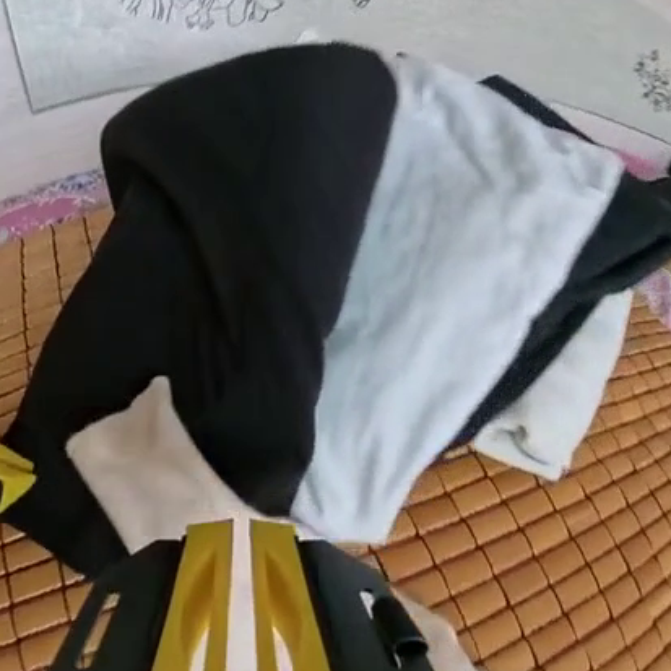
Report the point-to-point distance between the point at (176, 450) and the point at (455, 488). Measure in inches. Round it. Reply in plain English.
My estimate is 8 inches.
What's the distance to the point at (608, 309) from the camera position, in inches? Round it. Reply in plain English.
I'd estimate 14 inches.
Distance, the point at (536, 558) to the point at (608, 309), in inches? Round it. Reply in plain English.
~8 inches
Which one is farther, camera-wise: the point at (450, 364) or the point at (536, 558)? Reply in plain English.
the point at (536, 558)
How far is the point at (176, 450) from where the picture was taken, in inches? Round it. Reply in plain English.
Its depth is about 9 inches.
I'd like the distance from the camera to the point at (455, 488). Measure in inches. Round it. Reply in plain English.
Somewhere near 12 inches.
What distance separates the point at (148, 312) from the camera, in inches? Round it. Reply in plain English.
Roughly 10 inches.
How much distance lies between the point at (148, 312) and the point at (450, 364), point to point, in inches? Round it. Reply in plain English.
About 7 inches, straight-line.
